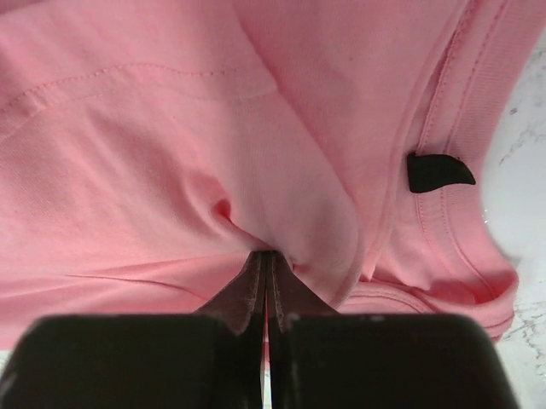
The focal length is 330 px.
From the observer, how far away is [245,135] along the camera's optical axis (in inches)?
4.39

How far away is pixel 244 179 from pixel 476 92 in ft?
0.259

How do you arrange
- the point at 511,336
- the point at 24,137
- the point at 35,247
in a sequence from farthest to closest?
the point at 511,336
the point at 35,247
the point at 24,137

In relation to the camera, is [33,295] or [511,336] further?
[511,336]

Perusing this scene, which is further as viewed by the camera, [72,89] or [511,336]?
[511,336]

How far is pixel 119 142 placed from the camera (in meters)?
0.117

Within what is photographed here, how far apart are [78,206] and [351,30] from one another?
0.116m

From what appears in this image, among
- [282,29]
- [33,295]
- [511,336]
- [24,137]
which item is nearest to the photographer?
[282,29]

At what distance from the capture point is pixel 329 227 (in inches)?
5.20

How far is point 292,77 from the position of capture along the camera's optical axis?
0.102 metres

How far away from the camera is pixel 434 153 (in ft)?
0.377

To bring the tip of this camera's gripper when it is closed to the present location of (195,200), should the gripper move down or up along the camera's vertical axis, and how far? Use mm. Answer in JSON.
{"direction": "up", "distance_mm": 23}

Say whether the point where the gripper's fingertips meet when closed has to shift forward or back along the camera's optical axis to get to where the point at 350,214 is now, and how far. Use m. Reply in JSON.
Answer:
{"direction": "back", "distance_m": 0.019}

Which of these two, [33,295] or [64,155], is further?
[33,295]

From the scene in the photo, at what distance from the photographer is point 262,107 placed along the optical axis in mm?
107

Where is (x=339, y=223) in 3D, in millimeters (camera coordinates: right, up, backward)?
(27, -7, -131)

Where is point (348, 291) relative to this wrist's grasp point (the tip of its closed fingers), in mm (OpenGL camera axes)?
(37, -18, -1)

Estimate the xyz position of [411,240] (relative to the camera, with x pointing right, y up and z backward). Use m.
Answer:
(0.059, -0.015, -0.140)

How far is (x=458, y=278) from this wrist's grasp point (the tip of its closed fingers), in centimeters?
8.8

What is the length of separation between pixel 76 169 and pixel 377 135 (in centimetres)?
10.9

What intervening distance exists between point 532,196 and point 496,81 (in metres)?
0.054

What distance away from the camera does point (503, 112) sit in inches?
4.06

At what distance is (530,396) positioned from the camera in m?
0.264

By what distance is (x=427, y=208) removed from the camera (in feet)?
0.422

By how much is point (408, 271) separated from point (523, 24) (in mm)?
100

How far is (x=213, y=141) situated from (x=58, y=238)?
0.080 metres

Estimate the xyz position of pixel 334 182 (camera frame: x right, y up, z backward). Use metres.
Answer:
(0.023, 0.008, -0.123)
